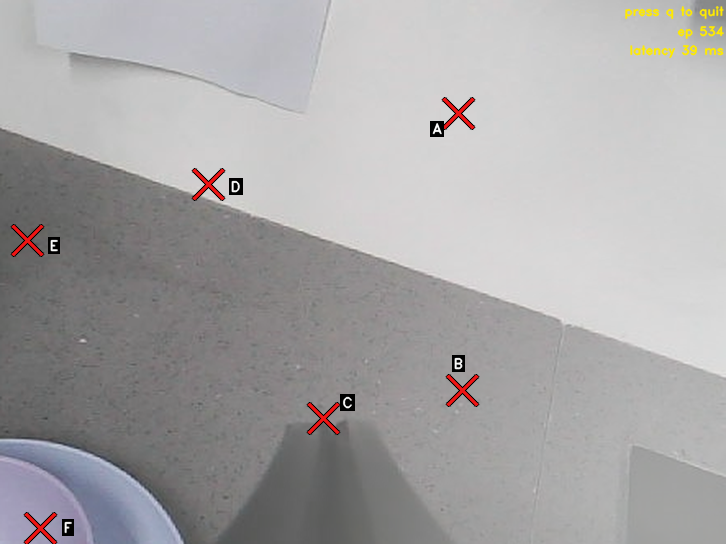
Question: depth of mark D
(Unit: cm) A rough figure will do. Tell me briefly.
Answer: Mark D sits 68 cm from the camera.

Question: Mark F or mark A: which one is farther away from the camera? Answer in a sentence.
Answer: Of the pair mark F and mark A, the one farther out is mark A.

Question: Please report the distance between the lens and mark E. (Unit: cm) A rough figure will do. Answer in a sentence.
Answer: From the viewpoint of this photo, mark E is 61 cm away.

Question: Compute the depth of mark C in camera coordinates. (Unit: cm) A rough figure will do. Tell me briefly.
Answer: From the lens, mark C is about 55 cm away.

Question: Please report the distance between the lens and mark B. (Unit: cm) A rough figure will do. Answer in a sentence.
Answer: The photo places mark B at a depth of 59 cm.

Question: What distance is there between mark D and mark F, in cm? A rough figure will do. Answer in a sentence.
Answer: The direct distance between mark D and mark F works out to 33 cm.

